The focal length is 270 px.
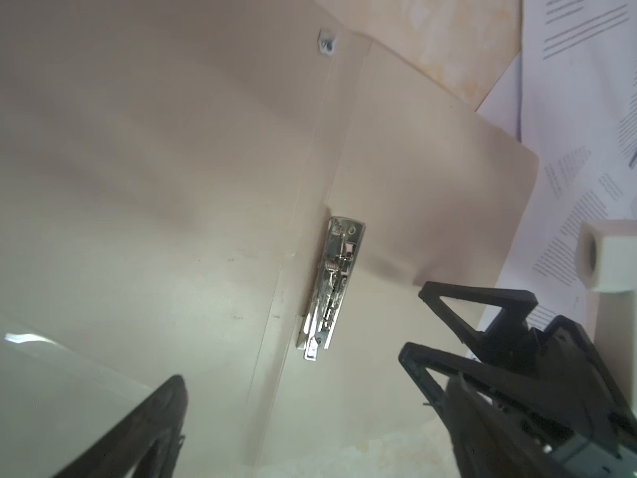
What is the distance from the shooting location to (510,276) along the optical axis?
1.021ft

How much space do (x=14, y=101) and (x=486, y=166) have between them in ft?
1.008

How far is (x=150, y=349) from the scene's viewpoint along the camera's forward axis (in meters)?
0.160

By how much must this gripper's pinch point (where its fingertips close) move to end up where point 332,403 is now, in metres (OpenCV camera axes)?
(0.015, 0.088, 0.147)

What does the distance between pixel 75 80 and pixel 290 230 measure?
124 mm

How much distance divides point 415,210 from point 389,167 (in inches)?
1.72

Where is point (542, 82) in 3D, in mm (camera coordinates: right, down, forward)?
(205, -134, 248)

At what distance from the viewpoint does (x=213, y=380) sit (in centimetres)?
18.4

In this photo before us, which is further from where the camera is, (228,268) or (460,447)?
(228,268)

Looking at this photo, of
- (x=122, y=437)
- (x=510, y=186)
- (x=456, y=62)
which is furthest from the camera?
(x=510, y=186)

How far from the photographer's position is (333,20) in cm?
15.4

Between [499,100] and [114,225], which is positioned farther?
[499,100]

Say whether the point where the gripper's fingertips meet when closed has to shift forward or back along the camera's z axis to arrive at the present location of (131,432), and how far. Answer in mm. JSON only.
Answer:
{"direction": "back", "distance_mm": 26}

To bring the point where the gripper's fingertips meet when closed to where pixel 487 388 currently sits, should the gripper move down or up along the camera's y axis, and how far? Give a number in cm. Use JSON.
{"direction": "down", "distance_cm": 2.5}

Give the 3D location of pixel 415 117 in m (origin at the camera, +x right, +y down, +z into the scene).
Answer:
(0.071, -0.083, 0.196)

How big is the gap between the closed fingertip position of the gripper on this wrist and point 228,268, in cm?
9.6

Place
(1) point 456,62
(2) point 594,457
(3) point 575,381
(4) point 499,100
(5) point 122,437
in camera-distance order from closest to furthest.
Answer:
(5) point 122,437 < (2) point 594,457 < (3) point 575,381 < (1) point 456,62 < (4) point 499,100

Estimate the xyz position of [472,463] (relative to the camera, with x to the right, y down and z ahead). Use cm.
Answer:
(4.6, 6.3, 8.1)

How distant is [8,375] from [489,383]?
24.7cm

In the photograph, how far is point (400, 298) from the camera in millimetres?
241

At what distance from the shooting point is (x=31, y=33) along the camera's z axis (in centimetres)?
10.6

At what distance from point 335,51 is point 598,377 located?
221 mm

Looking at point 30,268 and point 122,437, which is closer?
point 122,437

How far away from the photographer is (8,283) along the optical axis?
124 millimetres

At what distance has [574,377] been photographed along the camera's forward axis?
0.146 m

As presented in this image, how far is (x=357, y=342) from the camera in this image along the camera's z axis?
0.234 meters

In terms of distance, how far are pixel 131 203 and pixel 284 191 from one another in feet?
0.268
